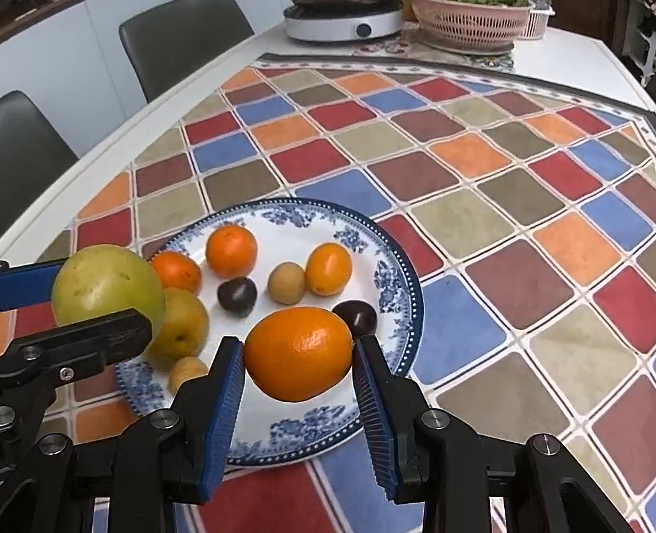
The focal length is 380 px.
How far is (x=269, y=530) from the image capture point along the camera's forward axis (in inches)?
6.75

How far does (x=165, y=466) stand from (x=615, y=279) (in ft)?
1.080

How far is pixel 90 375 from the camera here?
106 millimetres

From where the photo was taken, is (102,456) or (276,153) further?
(276,153)

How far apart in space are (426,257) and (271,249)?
0.122 metres

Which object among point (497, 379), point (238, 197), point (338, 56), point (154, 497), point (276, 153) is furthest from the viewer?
point (338, 56)

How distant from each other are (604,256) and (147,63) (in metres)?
0.882

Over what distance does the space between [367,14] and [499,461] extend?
72.0 centimetres

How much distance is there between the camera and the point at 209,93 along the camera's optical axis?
1.817 feet

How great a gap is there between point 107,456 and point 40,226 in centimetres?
43.8

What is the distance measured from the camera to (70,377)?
98mm

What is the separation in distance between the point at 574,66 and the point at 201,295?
761mm

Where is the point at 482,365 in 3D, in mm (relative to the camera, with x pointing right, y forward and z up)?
(99, 226, -63)

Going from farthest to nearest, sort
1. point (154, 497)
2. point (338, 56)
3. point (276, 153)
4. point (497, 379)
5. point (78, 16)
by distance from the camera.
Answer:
point (78, 16) > point (338, 56) > point (276, 153) > point (497, 379) > point (154, 497)

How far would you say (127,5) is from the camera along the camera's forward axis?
34.13 inches

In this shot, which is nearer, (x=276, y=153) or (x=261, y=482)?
(x=261, y=482)

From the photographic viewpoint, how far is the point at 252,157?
403mm

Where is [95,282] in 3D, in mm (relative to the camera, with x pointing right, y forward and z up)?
(-88, 126, -7)

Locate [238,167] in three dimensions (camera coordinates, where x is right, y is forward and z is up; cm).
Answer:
(-9.6, 39.6, 10.7)

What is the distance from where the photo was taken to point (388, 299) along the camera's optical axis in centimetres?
25.4

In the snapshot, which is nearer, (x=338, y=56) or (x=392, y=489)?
(x=392, y=489)

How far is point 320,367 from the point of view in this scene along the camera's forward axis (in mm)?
114

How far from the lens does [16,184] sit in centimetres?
61.5
